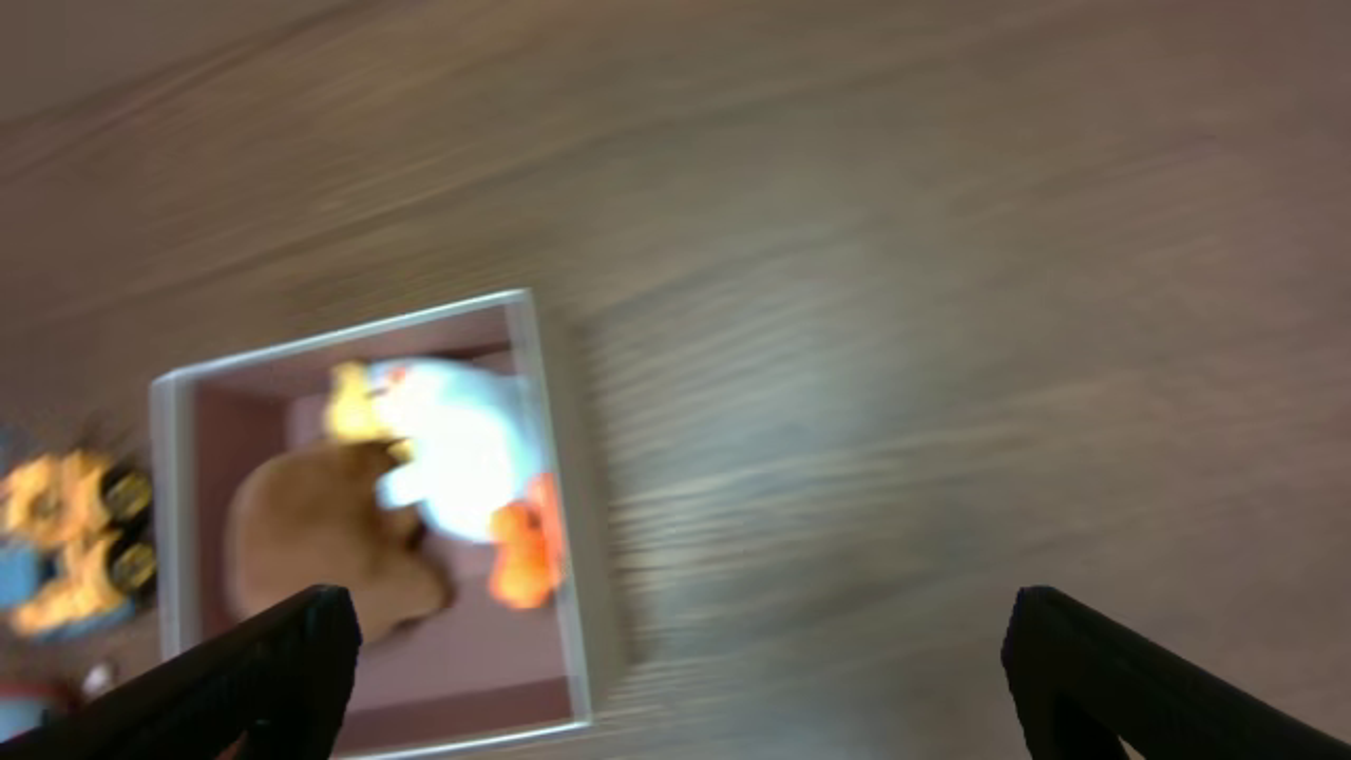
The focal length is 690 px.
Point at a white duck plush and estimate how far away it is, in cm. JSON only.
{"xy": [457, 408], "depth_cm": 33.5}
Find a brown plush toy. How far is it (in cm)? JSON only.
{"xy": [317, 535], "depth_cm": 33.3}
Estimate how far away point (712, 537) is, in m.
0.374
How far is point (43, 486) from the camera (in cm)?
38.1
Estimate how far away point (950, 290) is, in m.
0.376
